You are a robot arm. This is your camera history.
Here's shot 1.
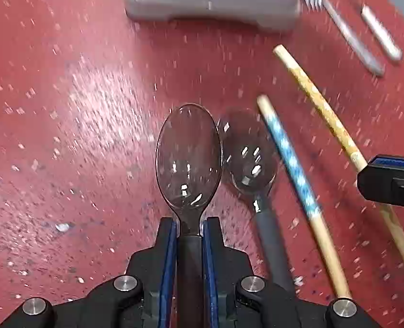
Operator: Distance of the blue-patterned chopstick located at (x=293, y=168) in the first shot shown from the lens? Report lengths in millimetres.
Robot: ~164 mm
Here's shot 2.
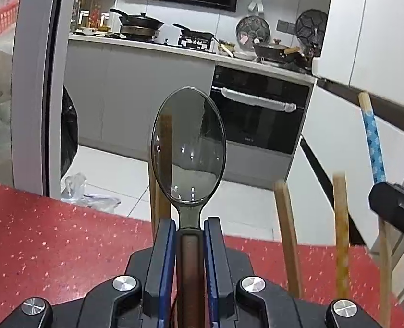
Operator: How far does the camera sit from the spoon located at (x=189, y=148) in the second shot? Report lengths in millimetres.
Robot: ~133 mm
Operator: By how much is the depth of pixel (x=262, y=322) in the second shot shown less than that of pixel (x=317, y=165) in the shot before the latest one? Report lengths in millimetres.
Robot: 104 mm
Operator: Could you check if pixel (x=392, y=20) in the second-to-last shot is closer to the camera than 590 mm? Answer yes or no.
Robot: yes
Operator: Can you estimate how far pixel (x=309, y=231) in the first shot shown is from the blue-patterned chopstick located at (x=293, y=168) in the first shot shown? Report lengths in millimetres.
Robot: ~37 mm
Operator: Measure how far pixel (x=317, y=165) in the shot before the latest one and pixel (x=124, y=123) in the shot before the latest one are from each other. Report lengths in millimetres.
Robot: ~120 mm
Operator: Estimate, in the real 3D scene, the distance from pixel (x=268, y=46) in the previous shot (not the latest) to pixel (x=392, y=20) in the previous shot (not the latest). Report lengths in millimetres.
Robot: ~225 mm
